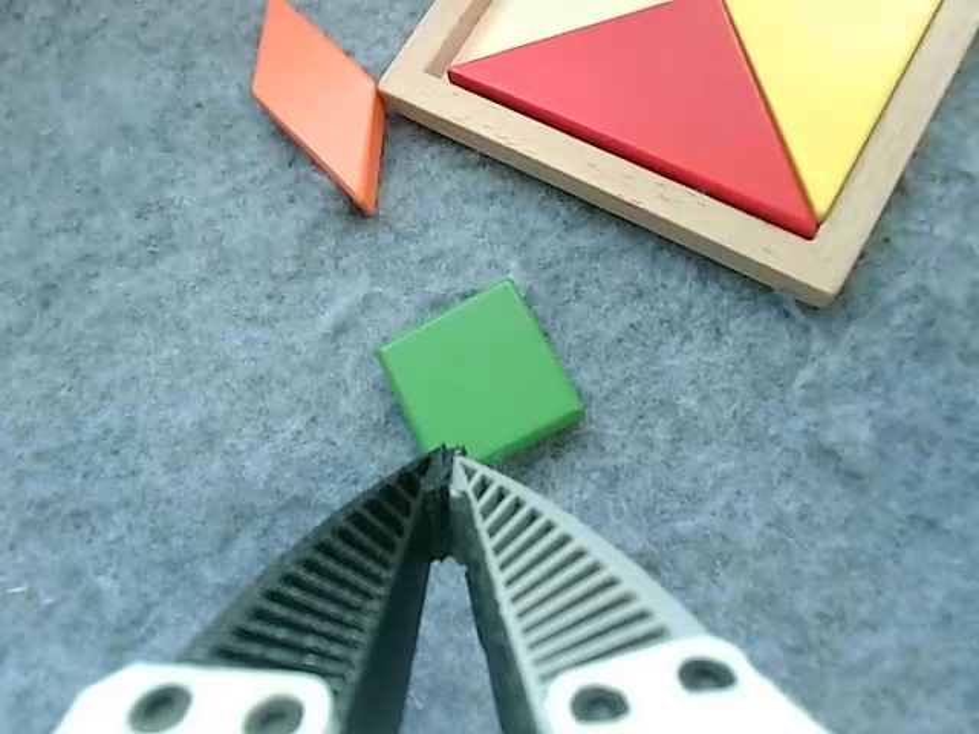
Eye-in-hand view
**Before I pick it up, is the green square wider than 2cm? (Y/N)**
Y.

